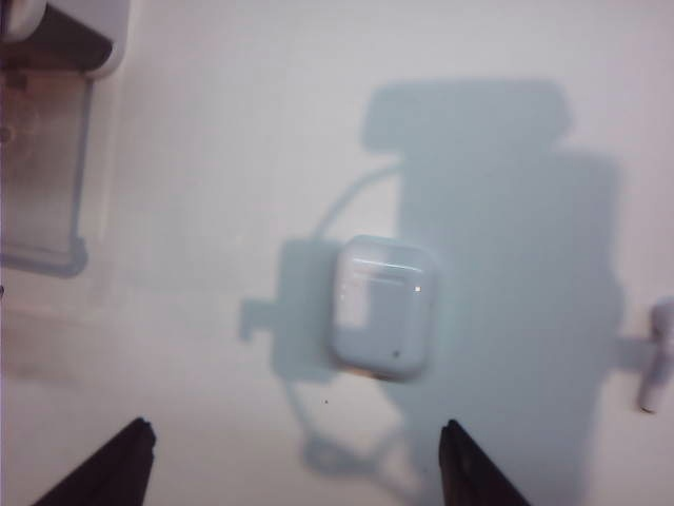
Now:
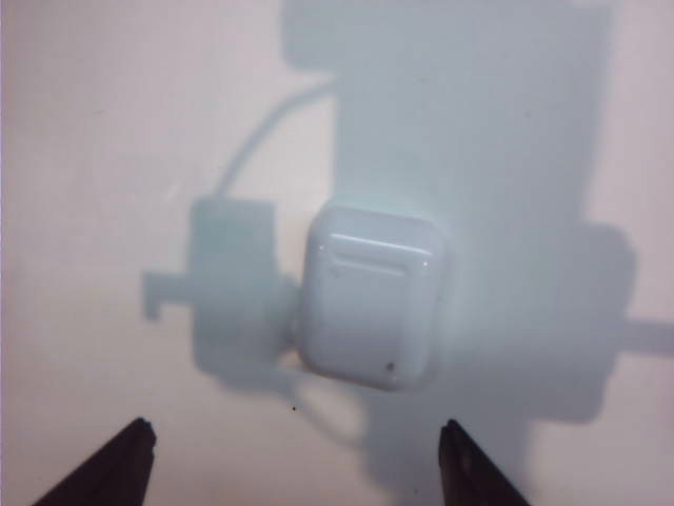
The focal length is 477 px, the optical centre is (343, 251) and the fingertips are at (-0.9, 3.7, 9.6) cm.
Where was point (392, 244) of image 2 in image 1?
[395, 265]
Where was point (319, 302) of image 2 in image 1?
[344, 306]
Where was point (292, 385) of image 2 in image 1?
[330, 381]
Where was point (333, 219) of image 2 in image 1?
[354, 248]
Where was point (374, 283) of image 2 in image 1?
[382, 291]
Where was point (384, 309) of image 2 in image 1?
[390, 310]
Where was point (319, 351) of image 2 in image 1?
[344, 344]
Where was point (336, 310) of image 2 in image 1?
[355, 312]
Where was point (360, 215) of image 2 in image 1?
[373, 245]
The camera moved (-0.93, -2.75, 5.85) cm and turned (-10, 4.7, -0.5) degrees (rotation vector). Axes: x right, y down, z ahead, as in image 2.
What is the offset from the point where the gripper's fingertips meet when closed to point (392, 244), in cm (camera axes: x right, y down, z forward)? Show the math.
Match in image 1: (395, 265)
Lens distortion: small
Without the rotation = (395, 265) rotated by (10, -4.7, 0.5) degrees = (356, 182)
Disparity in y = 182 - 244 = -62 px
Pixels from centre = 182 - 251 = -69 px
Depth = (focal length * move down - pixels from centre * move ahead) / disparity = (477 * (-2.75) - (-69) * 5.85) / (-62) = (-1311.75 - (-403.65)) / (-62) = -908.1 / (-62) = 14.6 cm
Right of the camera = (x - centre x) * depth / focal length = (392 - 343) * 14.6 / 477 = 1.5 cm
Down from the camera = (y - centre y) * depth / focal length = (244 - 251) * 14.6 / 477 = -0.2 cm
From the fingertips = (right, down, depth) - fingertips = (1.5, -0.2, 14.6) - (-0.9, 3.7, 9.6) = (2.4, -3.9, 5.0) cm
Between the fingers? no
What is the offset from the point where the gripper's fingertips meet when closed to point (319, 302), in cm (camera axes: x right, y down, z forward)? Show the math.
Match in image 1: (344, 306)
Lens distortion: small
Without the rotation = (344, 306) rotated by (10, -4.7, 0.5) degrees = (305, 222)
Disparity in y = 222 - 302 = -80 px
Pixels from centre = 222 - 251 = -29 px
Depth = (focal length * move down - pixels from centre * move ahead) / disparity = (477 * (-2.75) - (-29) * 5.85) / (-80) = (-1311.75 - (-169.65)) / (-80) = -1142.1 / (-80) = 14.3 cm
Right of the camera = (x - centre x) * depth / focal length = (319 - 343) * 14.3 / 477 = -0.7 cm
Down from the camera = (y - centre y) * depth / focal length = (302 - 251) * 14.3 / 477 = 1.5 cm
From the fingertips = (right, down, depth) - fingertips = (-0.7, 1.5, 14.3) - (-0.9, 3.7, 9.6) = (0.2, -2.2, 4.7) cm
Between the fingers? no
